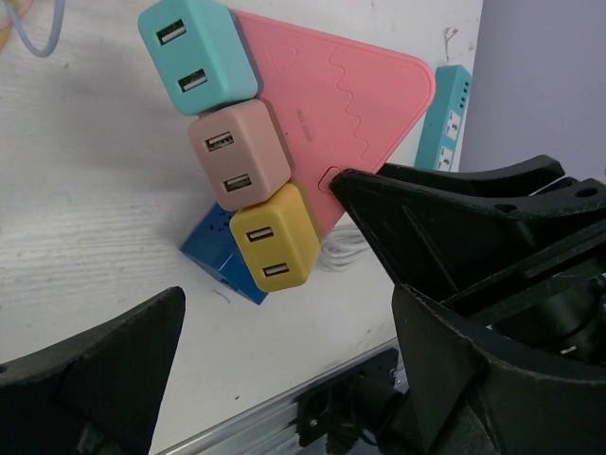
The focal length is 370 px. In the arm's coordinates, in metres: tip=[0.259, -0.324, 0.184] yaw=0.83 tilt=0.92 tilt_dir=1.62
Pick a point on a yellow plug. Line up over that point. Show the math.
Yellow plug: at (275, 237)
Spot straight below the gripper: (251, 274)
Offset right in the picture ≈ 0.006 m
Offset up in the picture ≈ 0.019 m
Picture right, in the arm's axes = (cos(yaw), sin(yaw)) = (cos(0.83), sin(0.83)) = (0.675, 0.738)
Picture up, in the arm's axes = (-sin(yaw), cos(yaw)) = (-0.738, 0.675)
Move = offset right × picture right + offset up × picture up = 0.006 × (0.675, 0.738) + 0.019 × (-0.738, 0.675) = (-0.010, 0.017) m
New position = tip + move = (0.259, -0.324) + (-0.010, 0.017) = (0.249, -0.307) m
Distance to move = √((-0.010)² + 0.017²) = 0.01972 m
Lined up to begin with (within 0.02 m)? 0.01972 < 0.02, so yes
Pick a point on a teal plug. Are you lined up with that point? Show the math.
Teal plug: at (198, 52)
Spot straight below the gripper: (251, 274)
Offset right in the picture ≈ -0.018 m
Offset up in the picture ≈ 0.091 m
Picture right, in the arm's axes = (cos(yaw), sin(yaw)) = (cos(0.83), sin(0.83)) = (0.675, 0.738)
Picture up, in the arm's axes = (-sin(yaw), cos(yaw)) = (-0.738, 0.675)
Move = offset right × picture right + offset up × picture up = -0.018 × (0.675, 0.738) + 0.091 × (-0.738, 0.675) = (-0.079, 0.048) m
New position = tip + move = (0.259, -0.324) + (-0.079, 0.048) = (0.180, -0.276) m
Distance to move = √((-0.079)² + 0.048²) = 0.092 m
Lined up (within 0.02 m)? 0.092 ≥ 0.02, so no
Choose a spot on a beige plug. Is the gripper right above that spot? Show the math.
Beige plug: at (239, 154)
Spot straight below the gripper: (251, 274)
Offset right in the picture ≈ -0.006 m
Offset up in the picture ≈ 0.054 m
Picture right, in the arm's axes = (cos(yaw), sin(yaw)) = (cos(0.83), sin(0.83)) = (0.675, 0.738)
Picture up, in the arm's axes = (-sin(yaw), cos(yaw)) = (-0.738, 0.675)
Move = offset right × picture right + offset up × picture up = -0.006 × (0.675, 0.738) + 0.054 × (-0.738, 0.675) = (-0.044, 0.032) m
New position = tip + move = (0.259, -0.324) + (-0.044, 0.032) = (0.215, -0.292) m
Distance to move = √((-0.044)² + 0.032²) = 0.054 m
Lined up (within 0.02 m)? 0.054 ≥ 0.02, so no
